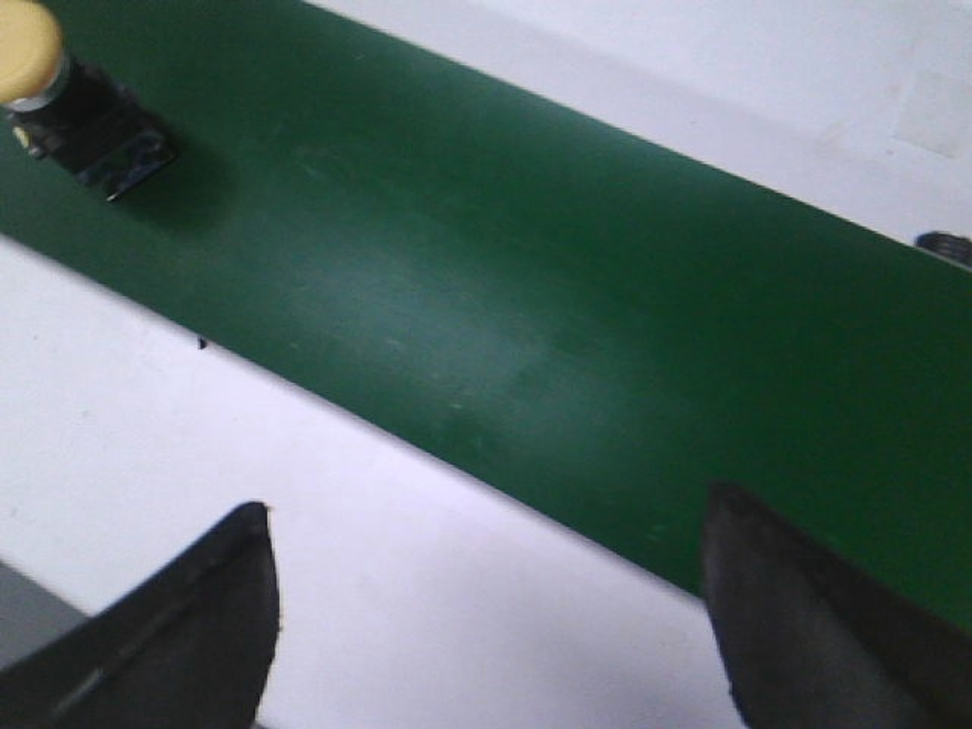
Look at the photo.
how far till the fingertips are even with the yellow button at (28, 26)
=> Still 165 millimeters.
With depth held fixed, what translation aligns the gripper with the yellow button at (28, 26)?
=> 151 millimeters to the left and 82 millimeters up should do it.
